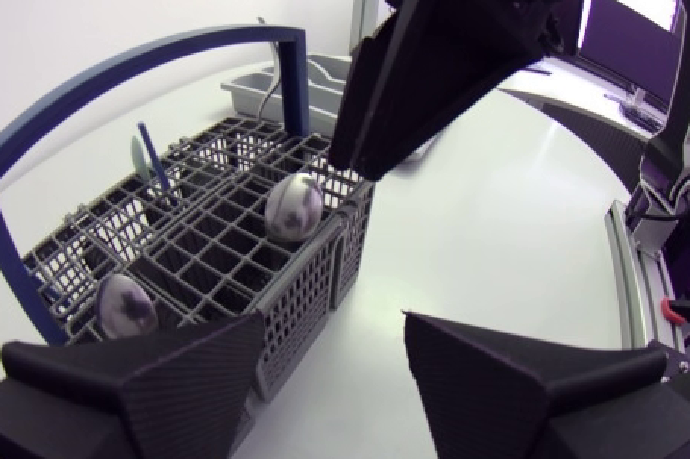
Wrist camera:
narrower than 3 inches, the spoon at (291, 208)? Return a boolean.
true
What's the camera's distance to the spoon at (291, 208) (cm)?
around 17.0 centimeters
